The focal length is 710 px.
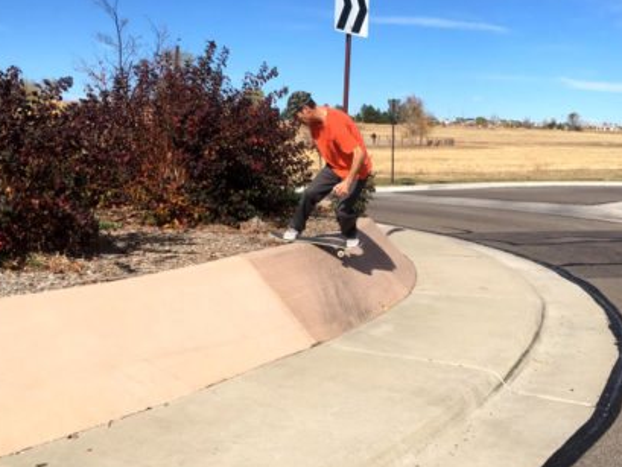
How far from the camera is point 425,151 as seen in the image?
7823 cm

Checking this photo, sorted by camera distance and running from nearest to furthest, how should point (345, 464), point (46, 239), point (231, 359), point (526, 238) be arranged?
point (345, 464)
point (231, 359)
point (46, 239)
point (526, 238)

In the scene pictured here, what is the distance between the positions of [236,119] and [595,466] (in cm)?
561

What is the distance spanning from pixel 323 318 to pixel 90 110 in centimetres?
409

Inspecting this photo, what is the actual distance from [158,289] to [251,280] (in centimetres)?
85

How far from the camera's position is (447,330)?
617 centimetres

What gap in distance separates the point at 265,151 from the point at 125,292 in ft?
12.4

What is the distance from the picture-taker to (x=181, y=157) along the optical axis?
25.9 ft

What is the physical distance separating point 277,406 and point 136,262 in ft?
7.71

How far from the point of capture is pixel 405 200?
67.6 feet

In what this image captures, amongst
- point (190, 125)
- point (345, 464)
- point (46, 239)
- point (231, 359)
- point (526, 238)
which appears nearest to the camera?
point (345, 464)

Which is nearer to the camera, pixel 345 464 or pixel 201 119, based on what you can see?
pixel 345 464

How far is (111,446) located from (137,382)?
25.4 inches

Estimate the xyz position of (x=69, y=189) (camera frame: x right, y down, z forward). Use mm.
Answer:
(-2025, -366, 6163)

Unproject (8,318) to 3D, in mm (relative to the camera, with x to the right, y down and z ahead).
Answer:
(-1782, 507, 4324)

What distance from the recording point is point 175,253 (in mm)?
6628

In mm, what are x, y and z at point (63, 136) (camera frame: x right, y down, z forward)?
(-2046, -802, 6096)

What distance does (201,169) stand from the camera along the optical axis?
25.6 ft

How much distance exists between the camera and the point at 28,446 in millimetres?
3825

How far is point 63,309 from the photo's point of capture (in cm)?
454

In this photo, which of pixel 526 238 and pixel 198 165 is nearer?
pixel 198 165

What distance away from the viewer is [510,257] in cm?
1068

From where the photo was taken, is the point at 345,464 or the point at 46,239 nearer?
the point at 345,464
